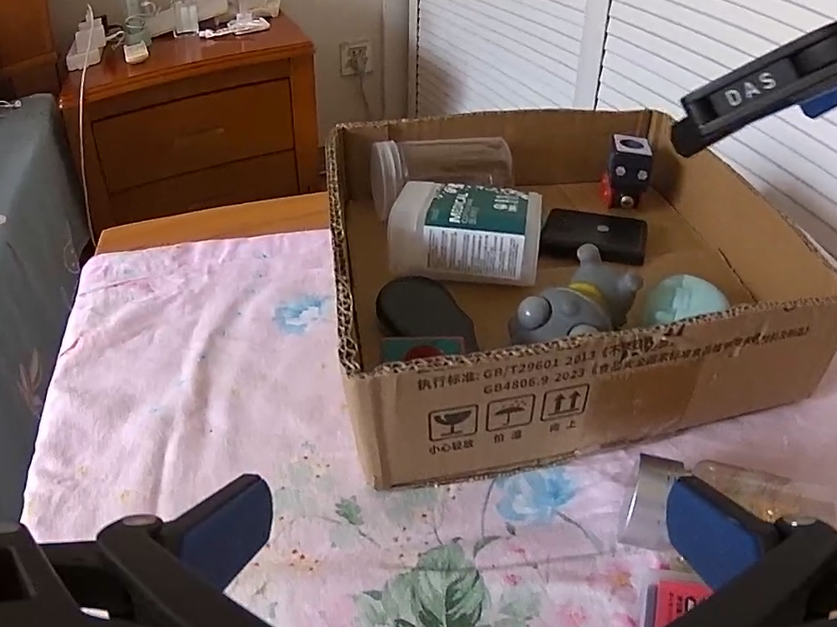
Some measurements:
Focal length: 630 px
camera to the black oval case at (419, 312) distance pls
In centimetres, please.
32.2 centimetres
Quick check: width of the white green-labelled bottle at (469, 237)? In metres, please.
0.083 metres
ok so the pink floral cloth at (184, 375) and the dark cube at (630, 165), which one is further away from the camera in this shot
the dark cube
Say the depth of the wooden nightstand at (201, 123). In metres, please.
1.010 metres
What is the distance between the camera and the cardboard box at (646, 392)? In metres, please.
0.269 metres
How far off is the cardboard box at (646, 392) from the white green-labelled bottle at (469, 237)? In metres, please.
0.126 metres
